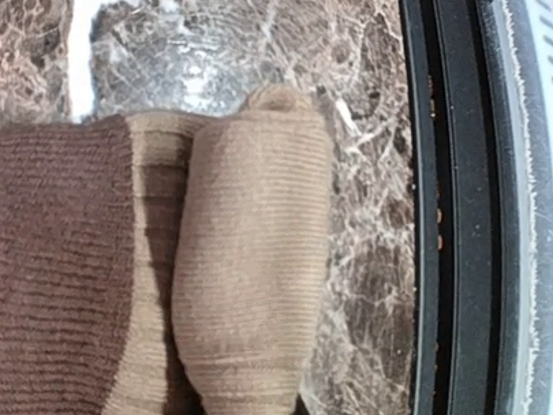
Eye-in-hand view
<question>Sweeping your gaze from the left side of the picture, which of the plain tan-brown fabric sock near (254, 231) or the tan sock near (71, 377) would you notice later?</question>
<answer>The plain tan-brown fabric sock</answer>
<question>To make the tan sock near (71, 377)'s bounding box enclose the plain tan-brown fabric sock near (254, 231) as well, do you extend it on the right or left side?</question>
<answer>Right</answer>
